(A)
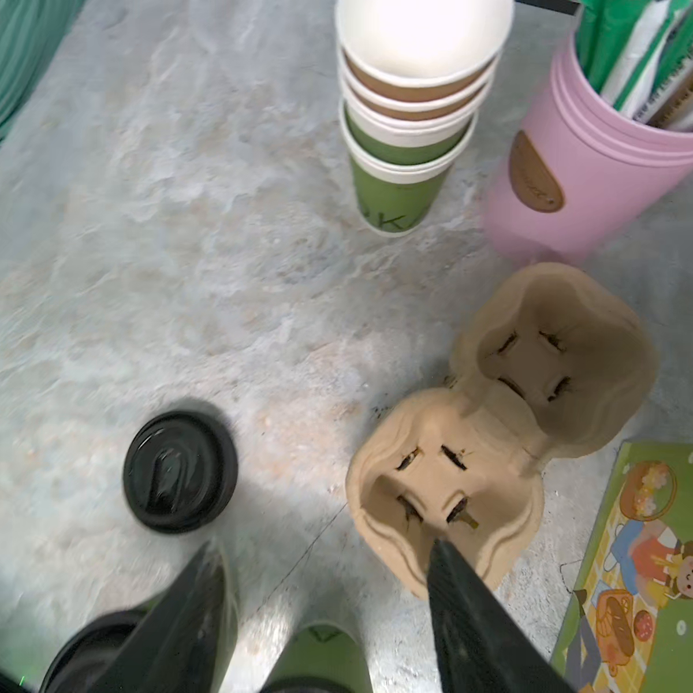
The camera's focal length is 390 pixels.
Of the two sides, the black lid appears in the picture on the left.
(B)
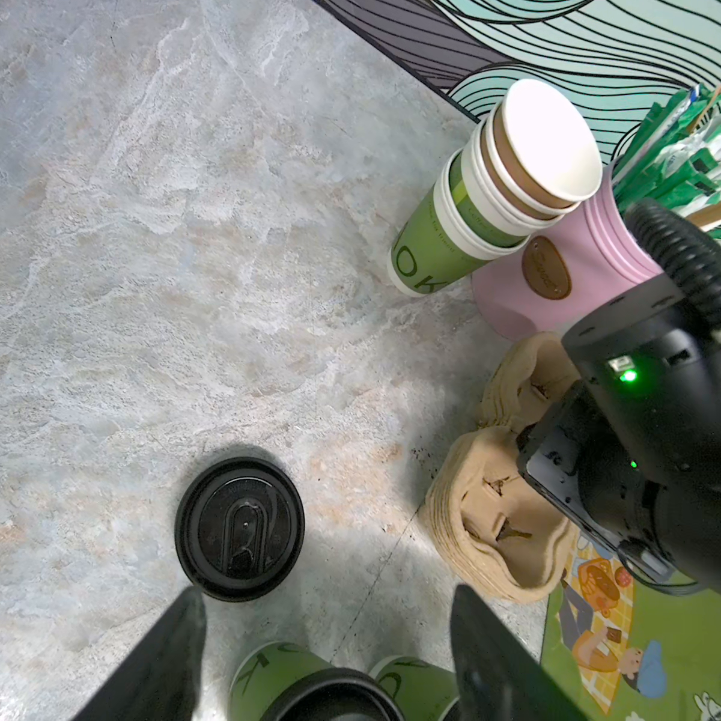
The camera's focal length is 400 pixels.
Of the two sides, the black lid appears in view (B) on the left.
